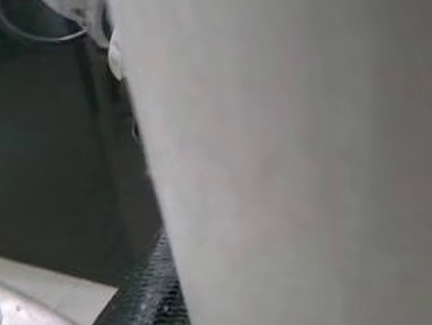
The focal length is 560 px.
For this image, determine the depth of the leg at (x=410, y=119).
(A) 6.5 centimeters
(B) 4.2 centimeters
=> (B)
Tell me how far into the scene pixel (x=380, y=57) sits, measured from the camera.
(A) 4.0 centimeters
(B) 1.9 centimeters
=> (A)
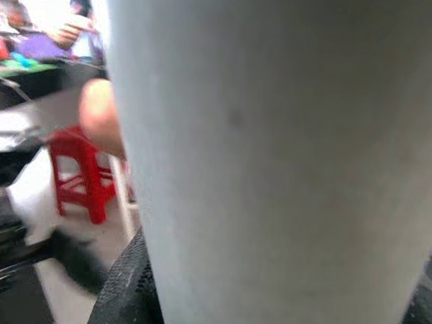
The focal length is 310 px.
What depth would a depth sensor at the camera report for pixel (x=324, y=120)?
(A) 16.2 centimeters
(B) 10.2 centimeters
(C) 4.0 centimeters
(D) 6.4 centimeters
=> (C)
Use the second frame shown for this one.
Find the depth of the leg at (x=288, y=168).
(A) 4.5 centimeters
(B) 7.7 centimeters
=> (A)
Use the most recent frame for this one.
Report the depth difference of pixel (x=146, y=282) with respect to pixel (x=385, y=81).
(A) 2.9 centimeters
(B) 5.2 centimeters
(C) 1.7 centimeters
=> (A)
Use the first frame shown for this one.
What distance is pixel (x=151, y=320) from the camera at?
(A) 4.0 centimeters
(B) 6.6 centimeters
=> (B)
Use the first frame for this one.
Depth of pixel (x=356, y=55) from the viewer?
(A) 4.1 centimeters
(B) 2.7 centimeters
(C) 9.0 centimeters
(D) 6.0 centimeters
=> (A)
